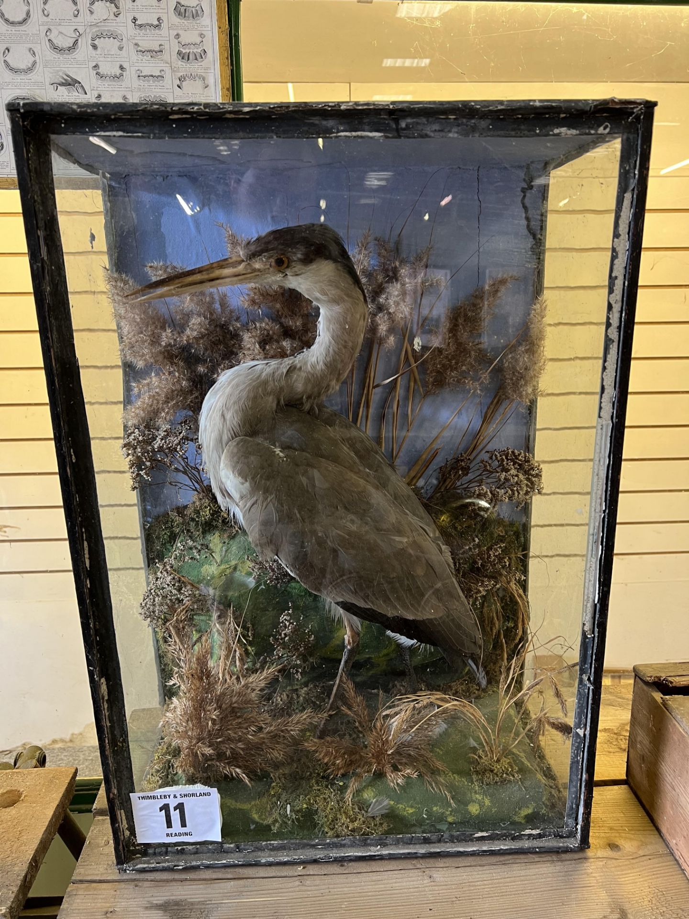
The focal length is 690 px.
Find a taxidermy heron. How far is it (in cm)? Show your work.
Location: (324, 462)
Edge pixels: (236, 256), (482, 683)
Apparent size = sqrt((482 - 236)^2 + (683 - 256)^2) = 493 px
Real size ≈ 56.7 cm
Depth = focal length * real size / apparent size = 690 * 56.7 / 493 = 79.4 cm
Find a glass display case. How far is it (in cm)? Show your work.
Location: (340, 458)
Edge pixels: (312, 105), (367, 855)
Apparent size = sqrt((367 - 312)^2 + (855 - 105)^2) = 752 px
Real size ≈ 86.9 cm
Depth = focal length * real size / apparent size = 690 * 86.9 / 752 = 79.7 cm
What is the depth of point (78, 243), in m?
0.726
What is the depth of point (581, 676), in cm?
83.3
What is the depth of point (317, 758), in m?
0.859
